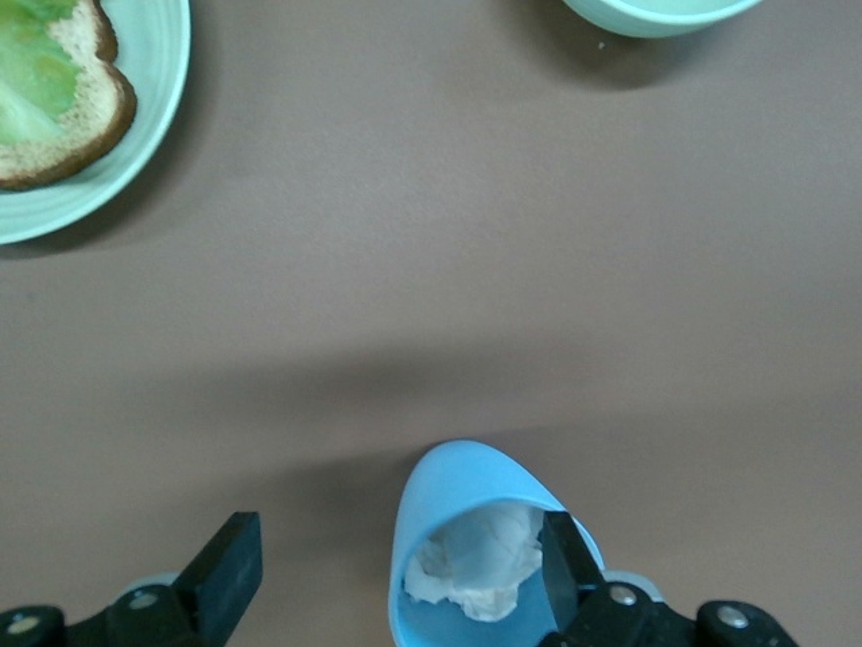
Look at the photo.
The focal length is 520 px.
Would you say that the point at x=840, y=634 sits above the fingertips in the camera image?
no
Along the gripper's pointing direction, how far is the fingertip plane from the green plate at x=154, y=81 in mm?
90
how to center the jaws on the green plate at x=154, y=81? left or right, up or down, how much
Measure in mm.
120 left and 170 up
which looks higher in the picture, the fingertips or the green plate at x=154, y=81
the green plate at x=154, y=81
